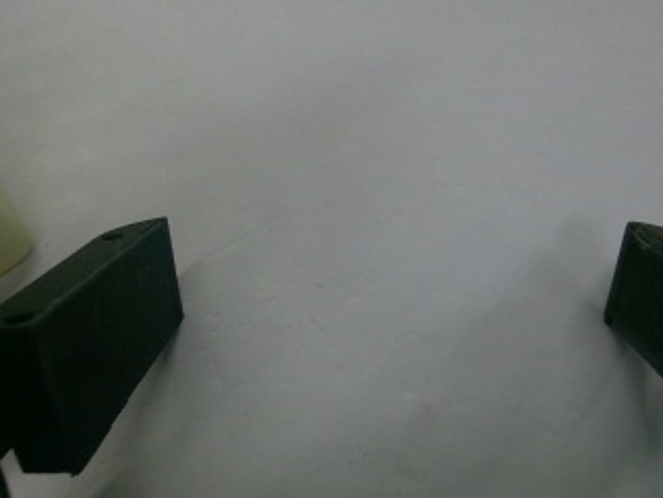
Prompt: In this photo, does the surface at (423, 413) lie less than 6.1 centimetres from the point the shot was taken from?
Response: No.

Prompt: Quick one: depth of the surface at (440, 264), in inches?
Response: 4.0 inches.

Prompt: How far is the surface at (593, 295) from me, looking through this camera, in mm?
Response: 96 millimetres.

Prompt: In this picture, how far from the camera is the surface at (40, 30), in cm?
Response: 13.5 centimetres.

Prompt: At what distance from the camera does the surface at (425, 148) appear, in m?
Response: 0.114 metres.

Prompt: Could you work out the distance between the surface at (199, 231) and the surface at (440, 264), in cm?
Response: 5.6 centimetres.

